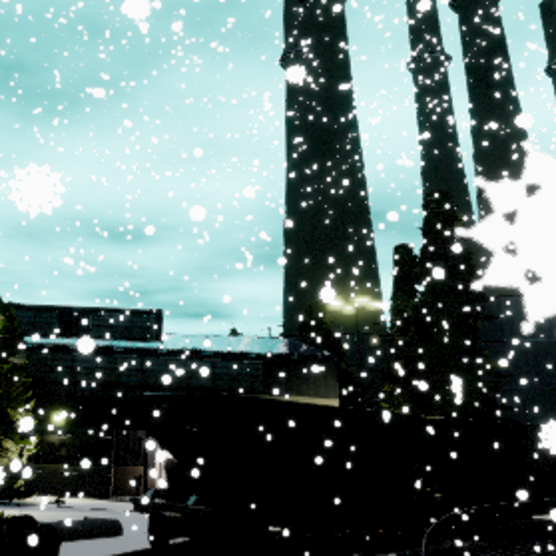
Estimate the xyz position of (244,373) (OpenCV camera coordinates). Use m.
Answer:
(-2.24, 5.06, 36.47)

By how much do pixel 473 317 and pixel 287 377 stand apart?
51.5 ft

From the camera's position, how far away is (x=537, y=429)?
1243 inches

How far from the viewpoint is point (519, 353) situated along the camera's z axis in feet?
159

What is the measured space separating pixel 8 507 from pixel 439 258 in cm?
3209

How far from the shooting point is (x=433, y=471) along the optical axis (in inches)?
1167

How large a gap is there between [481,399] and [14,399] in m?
27.9

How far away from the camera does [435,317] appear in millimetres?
45534

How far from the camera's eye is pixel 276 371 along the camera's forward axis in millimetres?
36690

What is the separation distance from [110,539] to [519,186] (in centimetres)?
2386

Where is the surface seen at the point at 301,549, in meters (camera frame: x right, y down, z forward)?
(0.39, 8.17, 21.61)

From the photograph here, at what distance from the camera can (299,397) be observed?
1443 inches

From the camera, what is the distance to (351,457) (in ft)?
75.9

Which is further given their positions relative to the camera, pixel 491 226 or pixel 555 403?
pixel 555 403

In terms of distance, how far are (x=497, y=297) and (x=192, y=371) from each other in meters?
24.2

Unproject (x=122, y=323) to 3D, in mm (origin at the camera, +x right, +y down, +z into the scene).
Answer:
(-9733, 2736, 38677)

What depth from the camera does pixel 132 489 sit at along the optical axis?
117 feet

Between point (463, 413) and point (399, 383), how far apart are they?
6748mm

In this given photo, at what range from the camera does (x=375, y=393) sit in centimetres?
6654
